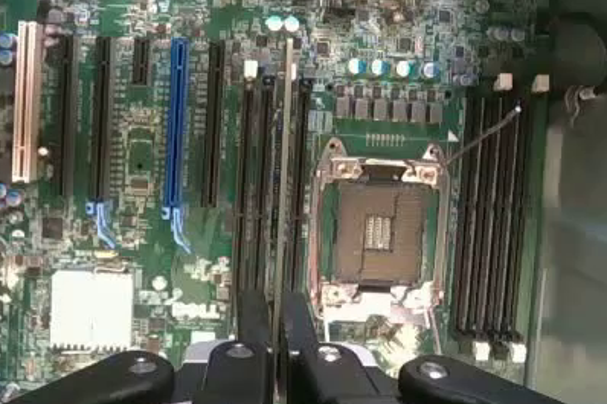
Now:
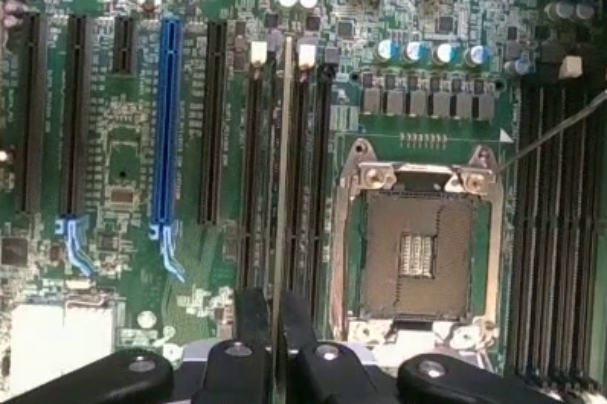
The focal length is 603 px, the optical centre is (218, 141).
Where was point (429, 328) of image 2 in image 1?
[387, 291]
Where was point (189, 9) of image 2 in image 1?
[195, 31]
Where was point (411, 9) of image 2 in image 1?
[376, 32]
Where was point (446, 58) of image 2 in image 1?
[404, 73]
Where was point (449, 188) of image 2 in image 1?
[405, 178]
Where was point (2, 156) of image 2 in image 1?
[43, 151]
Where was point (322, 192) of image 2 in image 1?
[302, 181]
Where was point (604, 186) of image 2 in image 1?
[532, 177]
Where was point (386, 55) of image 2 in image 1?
[355, 70]
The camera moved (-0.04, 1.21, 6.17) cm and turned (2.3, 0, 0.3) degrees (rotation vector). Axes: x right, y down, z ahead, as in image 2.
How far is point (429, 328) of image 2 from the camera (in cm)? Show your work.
In image 1: (387, 291)
Lens distortion: small
Without the rotation = (387, 291) rotated by (-2.3, 0, -0.3) degrees = (390, 316)
Disparity in x = 390 - 429 = -39 px
Pixels from centre = 390 - 218 = 172 px
Depth = (focal length × move right - pixels from centre × move ahead) / disparity = (603 × (-0.04) - 172 × 6.17) / (-39) = (-24.12 - 1061.24) / (-39) = -1085.36 / (-39) = 27.8 cm
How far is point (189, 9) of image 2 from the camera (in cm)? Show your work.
In image 1: (195, 31)
Lens distortion: small
Without the rotation = (195, 31) rotated by (-2.3, 0, -0.3) degrees = (195, 56)
Disparity in y = 56 - 9 = 47 px
Pixels from centre = 56 - 141 = -85 px
Depth = (focal length × move down - pixels from centre × move ahead) / disparity = (603 × 1.21 - (-85) × 6.17) / 47 = (729.63 - (-524.45)) / 47 = 1254.08 / 47 = 26.7 cm
